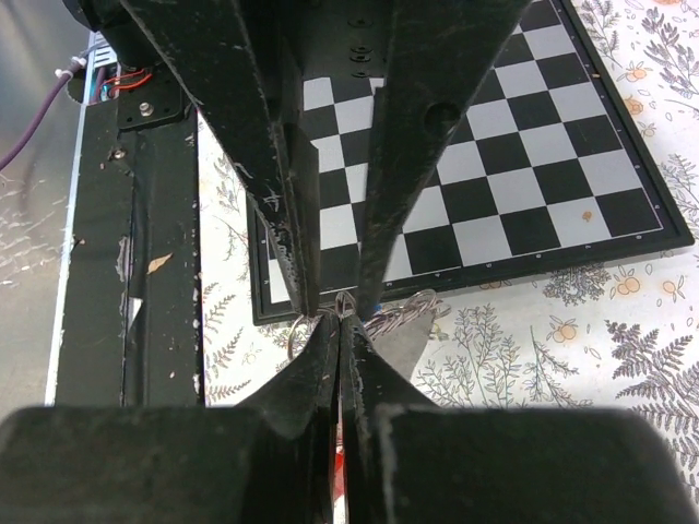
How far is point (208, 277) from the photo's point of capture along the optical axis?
39.5 centimetres

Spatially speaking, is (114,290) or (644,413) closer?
(644,413)

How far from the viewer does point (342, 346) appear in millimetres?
116

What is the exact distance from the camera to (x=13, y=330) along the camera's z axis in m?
0.40

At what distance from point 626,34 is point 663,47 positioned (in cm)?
3.4

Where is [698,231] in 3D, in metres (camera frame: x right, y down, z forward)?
(0.258, -0.022, 0.350)

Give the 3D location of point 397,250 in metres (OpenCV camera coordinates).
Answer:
(0.035, -0.009, 0.356)

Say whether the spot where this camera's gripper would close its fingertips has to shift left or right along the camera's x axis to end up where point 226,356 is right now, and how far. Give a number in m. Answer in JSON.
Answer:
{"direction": "left", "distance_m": 0.093}

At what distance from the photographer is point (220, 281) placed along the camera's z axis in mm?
392

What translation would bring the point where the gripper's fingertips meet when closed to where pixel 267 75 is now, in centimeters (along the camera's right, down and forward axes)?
(-1.5, -6.0, -4.8)

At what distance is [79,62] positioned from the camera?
53.2 centimetres

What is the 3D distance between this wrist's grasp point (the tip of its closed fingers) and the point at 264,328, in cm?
23.1

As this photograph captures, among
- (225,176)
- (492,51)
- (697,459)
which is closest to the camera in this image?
(492,51)

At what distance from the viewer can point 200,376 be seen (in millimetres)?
362

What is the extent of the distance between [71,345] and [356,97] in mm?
323

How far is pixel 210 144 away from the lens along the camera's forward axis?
0.46 metres

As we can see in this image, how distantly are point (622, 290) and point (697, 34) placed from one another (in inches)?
10.45

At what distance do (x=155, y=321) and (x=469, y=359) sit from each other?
0.819 ft

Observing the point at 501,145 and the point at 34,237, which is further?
the point at 34,237

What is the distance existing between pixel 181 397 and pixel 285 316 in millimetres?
102

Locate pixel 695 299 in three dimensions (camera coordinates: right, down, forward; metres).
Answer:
(0.242, 0.026, 0.330)

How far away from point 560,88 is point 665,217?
136 mm

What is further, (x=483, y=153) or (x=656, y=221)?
(x=483, y=153)

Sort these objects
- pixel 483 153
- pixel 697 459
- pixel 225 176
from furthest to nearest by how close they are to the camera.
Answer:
pixel 225 176 > pixel 483 153 > pixel 697 459

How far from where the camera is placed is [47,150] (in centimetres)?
48.4

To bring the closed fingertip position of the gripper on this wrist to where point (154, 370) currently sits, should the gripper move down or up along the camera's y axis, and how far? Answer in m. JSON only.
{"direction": "down", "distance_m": 0.065}

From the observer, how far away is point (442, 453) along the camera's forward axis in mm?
31
